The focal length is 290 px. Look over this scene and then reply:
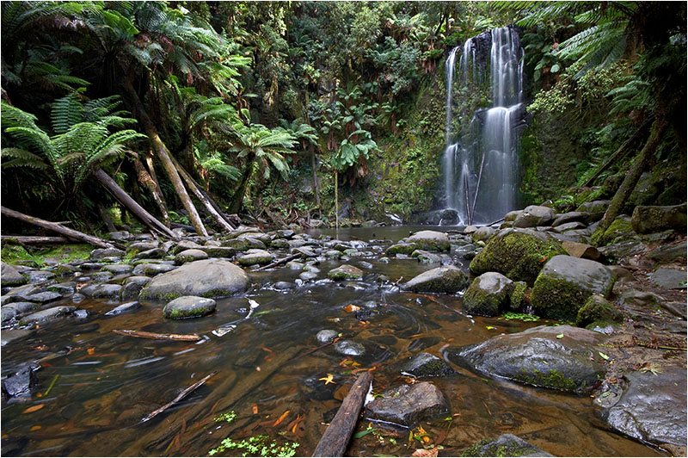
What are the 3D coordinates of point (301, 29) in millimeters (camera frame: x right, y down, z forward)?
(-2779, -12998, 18922)

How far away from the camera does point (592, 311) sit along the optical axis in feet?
7.55

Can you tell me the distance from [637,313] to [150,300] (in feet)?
15.6

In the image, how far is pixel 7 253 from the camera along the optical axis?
464cm

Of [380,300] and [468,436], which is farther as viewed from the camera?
[380,300]

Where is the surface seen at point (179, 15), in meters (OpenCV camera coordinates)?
(-4.20, -5.43, 7.39)

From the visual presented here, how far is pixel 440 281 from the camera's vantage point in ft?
11.8

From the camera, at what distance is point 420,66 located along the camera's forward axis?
17.0m

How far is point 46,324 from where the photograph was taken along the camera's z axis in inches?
108

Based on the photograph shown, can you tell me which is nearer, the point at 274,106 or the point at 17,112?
the point at 17,112

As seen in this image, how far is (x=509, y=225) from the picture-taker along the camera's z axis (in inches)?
301

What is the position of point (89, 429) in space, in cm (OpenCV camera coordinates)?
(-127, 99, 144)

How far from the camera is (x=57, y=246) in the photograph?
542cm

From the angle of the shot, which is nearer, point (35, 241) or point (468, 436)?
point (468, 436)

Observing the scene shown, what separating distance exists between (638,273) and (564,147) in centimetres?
1126

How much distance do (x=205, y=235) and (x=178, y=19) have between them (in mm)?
5575

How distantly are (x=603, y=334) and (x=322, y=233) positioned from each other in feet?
33.1

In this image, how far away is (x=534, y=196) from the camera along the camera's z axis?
41.2 feet

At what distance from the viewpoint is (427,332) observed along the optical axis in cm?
250

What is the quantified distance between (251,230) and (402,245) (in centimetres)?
473

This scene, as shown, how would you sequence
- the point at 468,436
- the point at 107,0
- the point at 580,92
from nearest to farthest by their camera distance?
the point at 468,436
the point at 107,0
the point at 580,92

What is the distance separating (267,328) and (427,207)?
1463 cm

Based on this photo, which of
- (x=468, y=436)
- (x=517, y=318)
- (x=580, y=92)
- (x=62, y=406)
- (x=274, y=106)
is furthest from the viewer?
(x=274, y=106)
